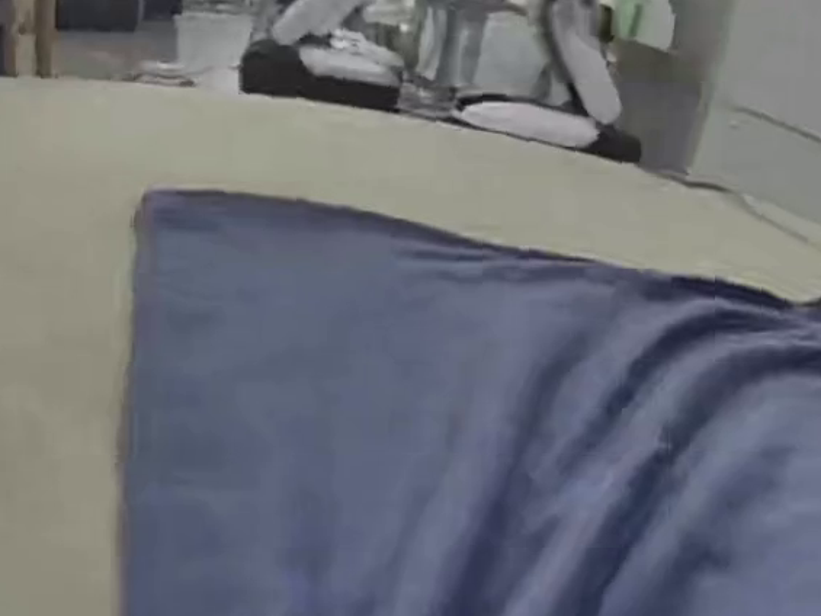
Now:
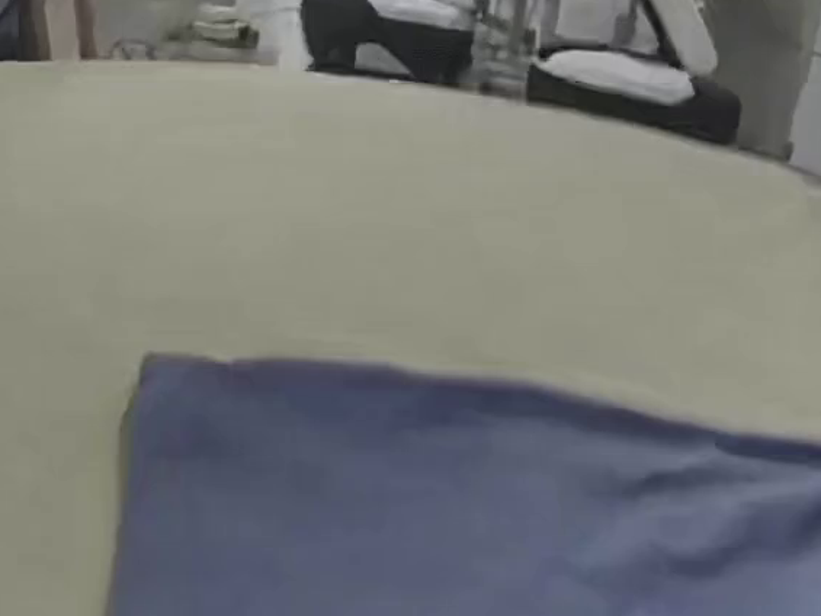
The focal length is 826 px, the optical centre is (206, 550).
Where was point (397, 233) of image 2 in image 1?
[302, 172]
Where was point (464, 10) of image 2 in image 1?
[392, 69]
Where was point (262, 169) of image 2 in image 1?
[210, 140]
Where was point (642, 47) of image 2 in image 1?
[554, 99]
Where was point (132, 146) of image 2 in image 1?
[116, 125]
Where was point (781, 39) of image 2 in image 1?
[685, 90]
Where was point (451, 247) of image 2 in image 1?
[338, 179]
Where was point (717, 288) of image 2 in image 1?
[533, 211]
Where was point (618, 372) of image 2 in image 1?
[441, 231]
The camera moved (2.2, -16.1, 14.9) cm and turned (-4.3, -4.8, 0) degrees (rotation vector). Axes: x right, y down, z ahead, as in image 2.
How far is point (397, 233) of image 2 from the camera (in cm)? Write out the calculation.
Same point in image 1: (302, 172)
Lens distortion: too large to triangulate
Depth ≈ 38.2 cm
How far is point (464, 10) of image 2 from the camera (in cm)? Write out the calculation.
Same point in image 1: (392, 69)
Lens distortion: too large to triangulate
Depth ≈ 278.1 cm
